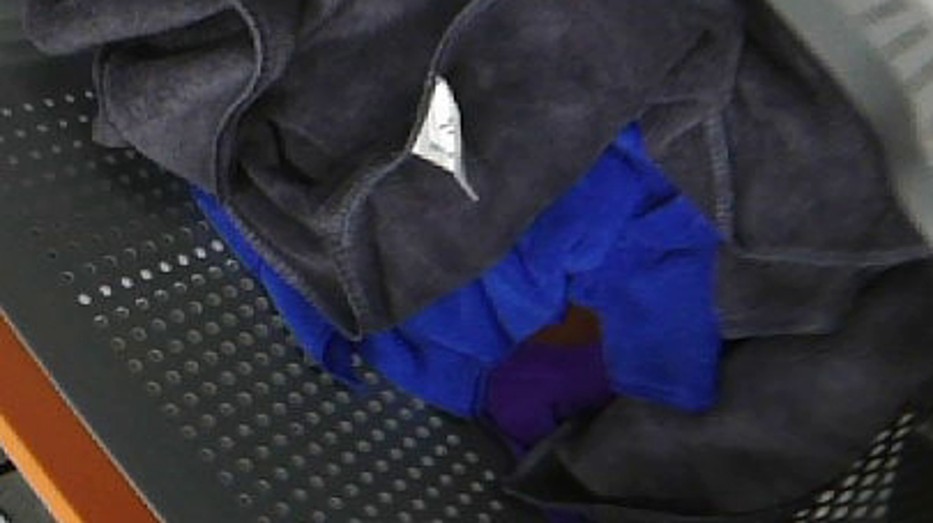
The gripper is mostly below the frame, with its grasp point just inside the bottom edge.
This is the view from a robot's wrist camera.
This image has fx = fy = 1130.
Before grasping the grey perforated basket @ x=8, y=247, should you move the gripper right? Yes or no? No.
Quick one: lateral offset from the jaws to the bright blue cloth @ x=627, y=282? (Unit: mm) 69 mm to the right.
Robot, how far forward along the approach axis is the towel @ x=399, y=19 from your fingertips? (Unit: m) 0.292 m.
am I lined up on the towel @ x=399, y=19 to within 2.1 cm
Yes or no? Yes.
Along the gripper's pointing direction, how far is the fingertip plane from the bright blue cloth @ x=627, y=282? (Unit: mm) 258 mm.
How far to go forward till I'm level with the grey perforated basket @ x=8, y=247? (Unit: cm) 27.9 cm.
